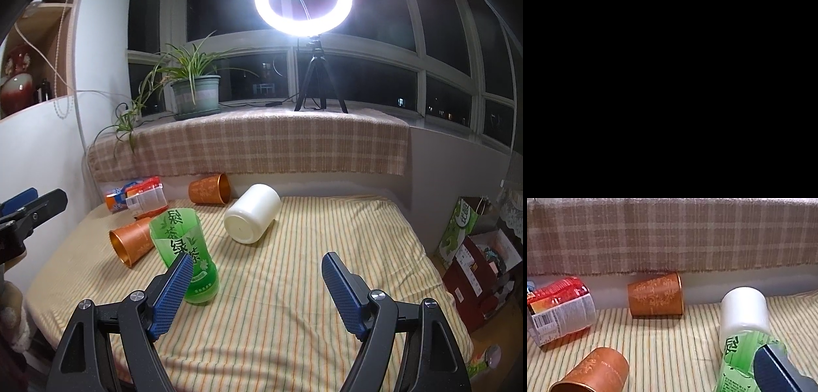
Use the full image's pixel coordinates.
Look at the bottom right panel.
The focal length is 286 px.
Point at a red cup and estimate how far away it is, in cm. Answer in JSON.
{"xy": [558, 311], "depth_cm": 38.6}
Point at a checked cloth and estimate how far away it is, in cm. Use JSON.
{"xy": [641, 226], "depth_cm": 45.5}
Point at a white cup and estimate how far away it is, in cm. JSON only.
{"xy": [744, 314], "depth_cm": 35.6}
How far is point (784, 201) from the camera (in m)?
0.451
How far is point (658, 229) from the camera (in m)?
0.458
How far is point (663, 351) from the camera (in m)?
0.395
